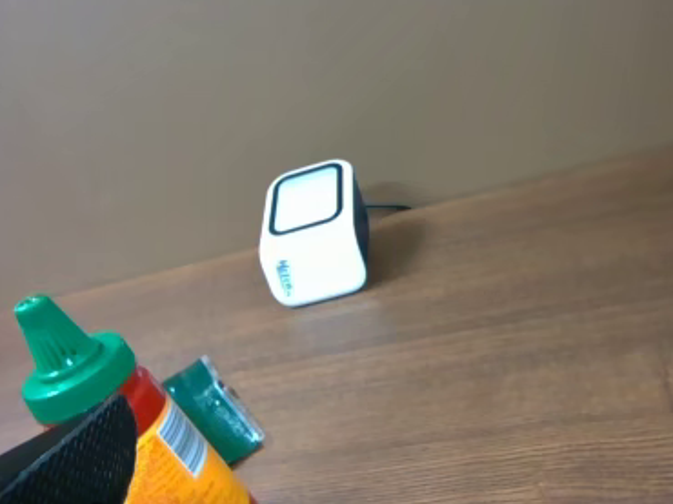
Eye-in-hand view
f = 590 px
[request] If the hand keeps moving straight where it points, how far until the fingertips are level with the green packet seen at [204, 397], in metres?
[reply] 0.265 metres
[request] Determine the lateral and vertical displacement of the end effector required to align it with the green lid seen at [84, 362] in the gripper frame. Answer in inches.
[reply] 5.0 inches to the left / 2.8 inches down
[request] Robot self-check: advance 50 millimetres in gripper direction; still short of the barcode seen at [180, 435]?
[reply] yes
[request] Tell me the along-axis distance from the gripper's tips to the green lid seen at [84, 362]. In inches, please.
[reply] 4.1 inches
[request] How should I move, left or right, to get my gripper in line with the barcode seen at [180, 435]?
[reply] left
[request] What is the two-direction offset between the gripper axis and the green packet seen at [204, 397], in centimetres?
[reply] 16.0 centimetres to the left / 23.1 centimetres down
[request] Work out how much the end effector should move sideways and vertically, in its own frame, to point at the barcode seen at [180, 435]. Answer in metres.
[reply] 0.103 metres to the left / 0.119 metres down
